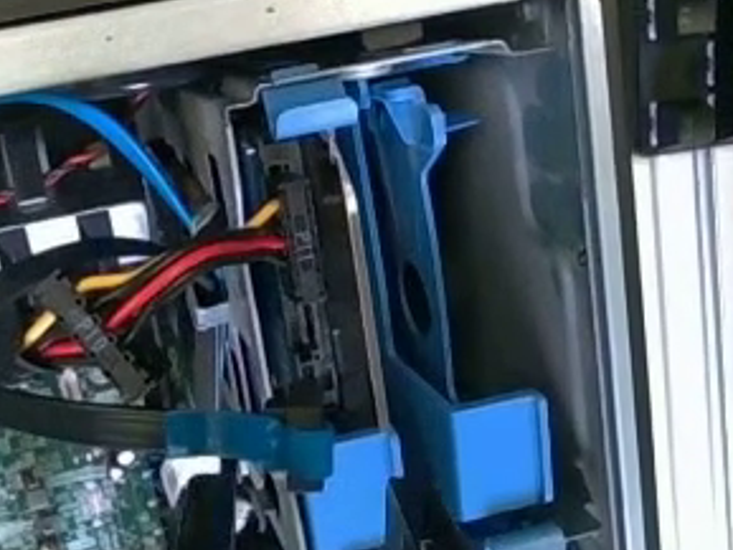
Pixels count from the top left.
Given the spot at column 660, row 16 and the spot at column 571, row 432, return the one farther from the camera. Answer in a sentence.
Ranking the spot at column 660, row 16 and the spot at column 571, row 432 by depth, the farther comes out as the spot at column 660, row 16.
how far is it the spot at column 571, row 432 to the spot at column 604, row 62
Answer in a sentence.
From the spot at column 571, row 432 to the spot at column 604, row 62 it is 3.4 inches.
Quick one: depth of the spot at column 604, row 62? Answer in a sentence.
The spot at column 604, row 62 is at a depth of 7.5 inches.
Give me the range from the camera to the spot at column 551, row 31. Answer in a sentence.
Measured from the camera, the spot at column 551, row 31 is 7.9 inches away.
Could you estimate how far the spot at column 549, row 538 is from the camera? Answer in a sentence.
The distance from the camera to the spot at column 549, row 538 is 8.8 inches.
